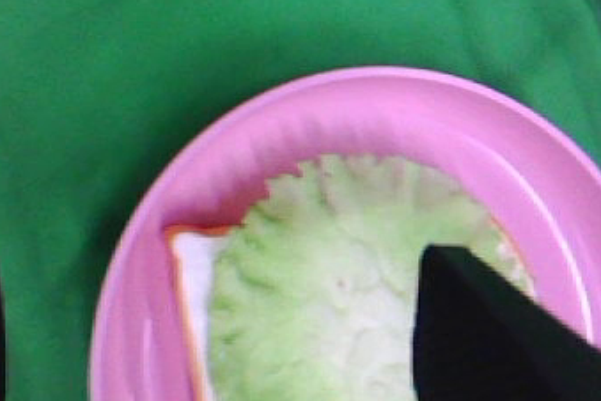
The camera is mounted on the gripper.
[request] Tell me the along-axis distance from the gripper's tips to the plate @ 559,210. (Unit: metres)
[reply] 0.192m in the pointing direction.
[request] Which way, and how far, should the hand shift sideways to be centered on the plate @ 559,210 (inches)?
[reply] Roughly 5.4in right for the plate @ 559,210.
